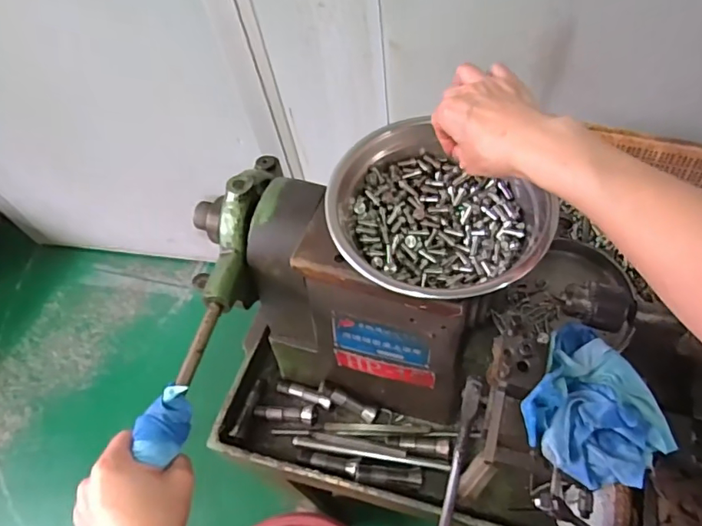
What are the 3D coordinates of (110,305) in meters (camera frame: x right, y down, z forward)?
(-0.695, 0.122, 1.622)

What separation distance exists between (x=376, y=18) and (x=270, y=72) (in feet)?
0.825

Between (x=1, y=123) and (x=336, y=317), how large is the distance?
4.165ft

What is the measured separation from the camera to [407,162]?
44.7 centimetres

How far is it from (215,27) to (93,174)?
0.764 meters

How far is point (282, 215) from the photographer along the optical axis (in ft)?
1.574

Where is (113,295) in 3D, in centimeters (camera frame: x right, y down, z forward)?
(-69.1, 9.4, 163.7)

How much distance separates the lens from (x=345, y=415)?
0.664m

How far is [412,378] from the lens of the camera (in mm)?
548

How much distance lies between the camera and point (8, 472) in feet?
4.547

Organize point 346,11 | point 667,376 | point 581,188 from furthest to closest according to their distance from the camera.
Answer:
point 346,11
point 667,376
point 581,188

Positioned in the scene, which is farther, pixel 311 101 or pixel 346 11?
pixel 311 101

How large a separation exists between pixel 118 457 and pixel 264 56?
715 mm

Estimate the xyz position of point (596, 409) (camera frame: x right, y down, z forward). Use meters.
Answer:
(0.195, 0.116, 0.392)

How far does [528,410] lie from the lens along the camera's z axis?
0.397 m

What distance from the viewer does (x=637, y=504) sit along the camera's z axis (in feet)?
1.794

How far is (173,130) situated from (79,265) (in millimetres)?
653

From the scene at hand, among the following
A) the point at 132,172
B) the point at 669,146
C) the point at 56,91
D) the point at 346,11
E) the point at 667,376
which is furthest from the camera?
the point at 132,172

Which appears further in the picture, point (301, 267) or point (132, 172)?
point (132, 172)

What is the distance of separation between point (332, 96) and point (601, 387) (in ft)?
2.257

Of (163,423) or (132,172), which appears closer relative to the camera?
(163,423)

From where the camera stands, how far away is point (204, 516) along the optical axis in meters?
1.312

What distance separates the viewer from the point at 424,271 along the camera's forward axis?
1.354 feet
